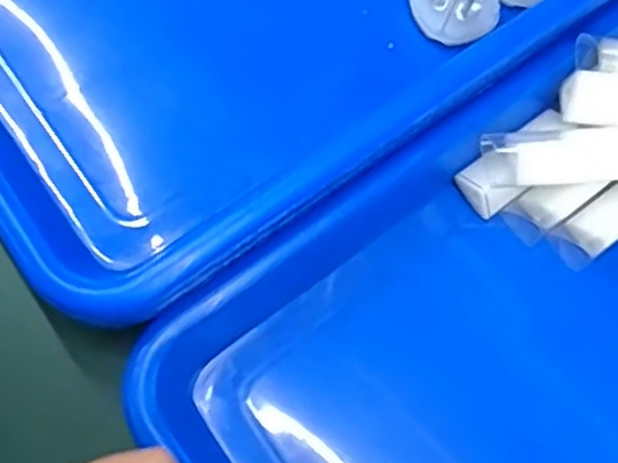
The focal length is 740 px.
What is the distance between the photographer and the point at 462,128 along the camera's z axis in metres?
0.300

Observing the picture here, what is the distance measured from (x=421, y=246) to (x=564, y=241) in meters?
0.059

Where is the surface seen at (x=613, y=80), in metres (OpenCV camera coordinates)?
(0.122, -0.061, 0.295)

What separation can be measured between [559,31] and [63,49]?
0.205 meters

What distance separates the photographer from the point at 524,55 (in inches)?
11.65

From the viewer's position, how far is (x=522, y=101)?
0.308 m

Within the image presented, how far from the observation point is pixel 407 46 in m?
0.312

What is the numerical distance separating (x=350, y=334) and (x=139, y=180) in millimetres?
104

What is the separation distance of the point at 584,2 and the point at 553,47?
22mm

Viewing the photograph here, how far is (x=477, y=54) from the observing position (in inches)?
11.51

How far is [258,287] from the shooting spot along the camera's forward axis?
0.896 ft

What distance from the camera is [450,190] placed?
1.002 feet

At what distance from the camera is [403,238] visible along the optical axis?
0.991 ft

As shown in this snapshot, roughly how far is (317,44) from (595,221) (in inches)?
5.36

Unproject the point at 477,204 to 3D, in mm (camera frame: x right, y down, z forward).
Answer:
(68, -12, 301)

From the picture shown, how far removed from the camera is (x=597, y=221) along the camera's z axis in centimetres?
29.8

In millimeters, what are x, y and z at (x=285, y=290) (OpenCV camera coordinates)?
(-9, 22, 280)

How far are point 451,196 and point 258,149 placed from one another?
3.23 inches
